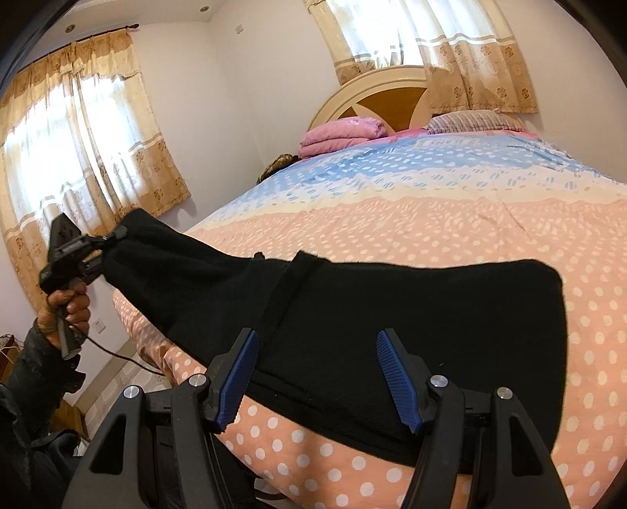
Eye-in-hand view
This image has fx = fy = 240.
Quick one: the headboard at [388, 88] or the striped pillow at [470, 121], which is farther out from the camera? -> The headboard
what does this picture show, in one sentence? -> someone using hand-held grippers to handle a black piece of clothing on a bed.
How far away from the viewer does the folded pink quilt at [341, 135] sit? -> About 1.402 meters
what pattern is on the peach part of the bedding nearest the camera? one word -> dots
Farther one, the dotted bedspread at [431, 227] or the spot at [317, 447]? -> The dotted bedspread at [431, 227]
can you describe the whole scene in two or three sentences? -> a black garment is laid out across a bed in a bright bedroom with curtained windows. a hand at the left holds a black gripper device that has hold of one end of the fabric, while two black gripper fingers with blue ridged pads show at the bottom. pink folded bedding and a pillow sit near a curved wooden headboard at the back.
